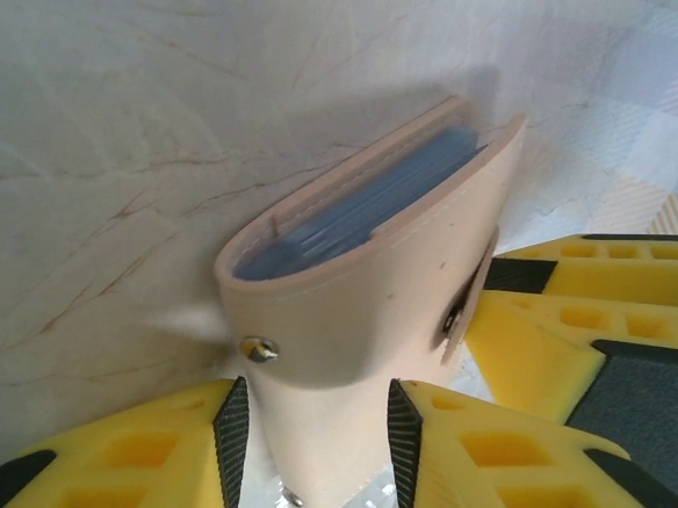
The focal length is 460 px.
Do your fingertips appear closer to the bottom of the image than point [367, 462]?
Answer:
no
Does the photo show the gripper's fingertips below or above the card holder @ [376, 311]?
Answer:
below
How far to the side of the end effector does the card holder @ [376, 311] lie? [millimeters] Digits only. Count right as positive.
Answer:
+10
